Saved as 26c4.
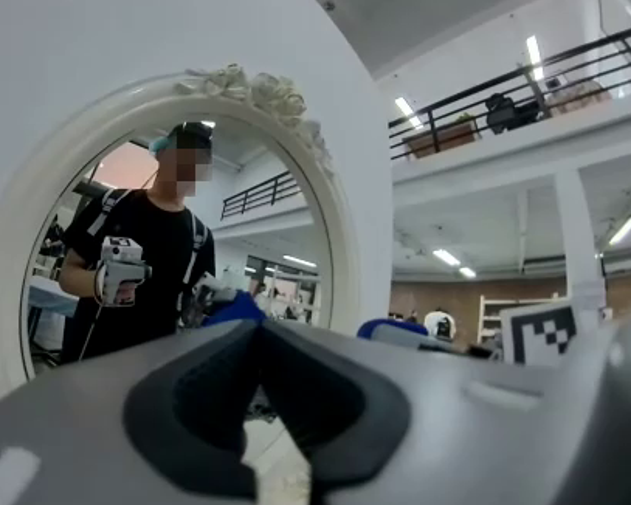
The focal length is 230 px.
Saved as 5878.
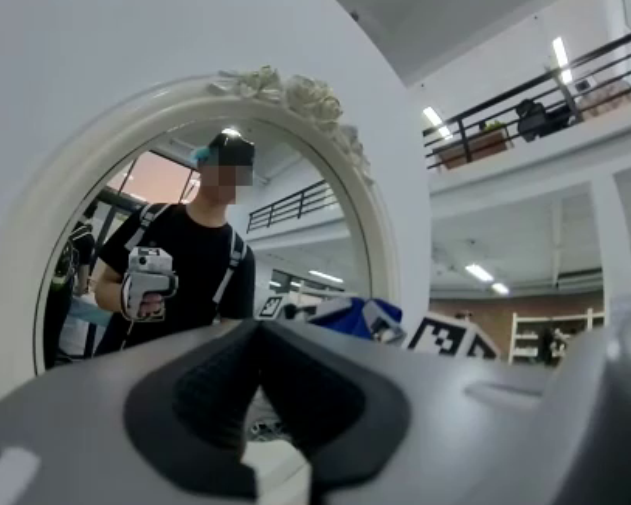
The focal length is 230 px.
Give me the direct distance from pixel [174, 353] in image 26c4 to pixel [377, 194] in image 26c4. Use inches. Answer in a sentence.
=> In the real scene, pixel [174, 353] in image 26c4 and pixel [377, 194] in image 26c4 are separated by 25.4 inches, point to point.
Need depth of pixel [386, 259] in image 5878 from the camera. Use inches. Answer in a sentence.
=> The camera is separated from pixel [386, 259] in image 5878 by 16.2 inches.
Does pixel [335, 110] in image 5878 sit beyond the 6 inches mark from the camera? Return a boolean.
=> true
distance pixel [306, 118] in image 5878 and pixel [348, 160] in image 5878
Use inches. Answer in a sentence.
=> The vector from pixel [306, 118] in image 5878 to pixel [348, 160] in image 5878 has a length of 3.8 inches.
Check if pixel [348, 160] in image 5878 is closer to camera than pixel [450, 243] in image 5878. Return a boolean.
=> true
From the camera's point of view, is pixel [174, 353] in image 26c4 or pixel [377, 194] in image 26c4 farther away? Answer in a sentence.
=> As for pixel [377, 194] in image 26c4 and pixel [174, 353] in image 26c4, the farther away is pixel [377, 194] in image 26c4.
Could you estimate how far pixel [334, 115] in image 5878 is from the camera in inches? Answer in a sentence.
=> Pixel [334, 115] in image 5878 has a depth from the camera of 12.8 inches.
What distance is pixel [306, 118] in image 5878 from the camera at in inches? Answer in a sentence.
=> In camera coordinates, pixel [306, 118] in image 5878 has a depth of 12.3 inches.
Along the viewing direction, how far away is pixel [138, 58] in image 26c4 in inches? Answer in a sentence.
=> Pixel [138, 58] in image 26c4 lies at roughly 6.7 inches from the camera.
